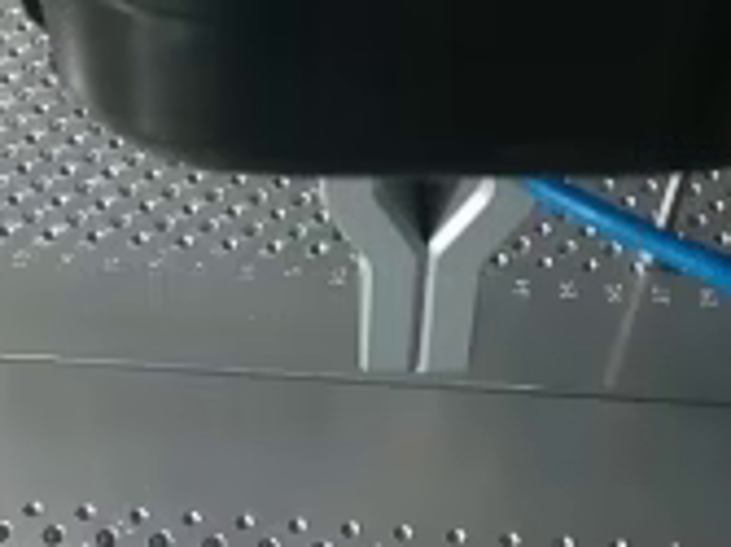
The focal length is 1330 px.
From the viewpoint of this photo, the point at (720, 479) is fifty-two centimetres away.
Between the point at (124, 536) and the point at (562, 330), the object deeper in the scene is the point at (562, 330).
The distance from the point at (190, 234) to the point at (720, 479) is twenty-five centimetres.
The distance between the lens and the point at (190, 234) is fifty-nine centimetres.
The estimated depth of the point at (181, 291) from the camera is fifty-seven centimetres.
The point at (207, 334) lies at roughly fifty-five centimetres from the camera.
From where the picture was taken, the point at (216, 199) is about sixty-one centimetres away.
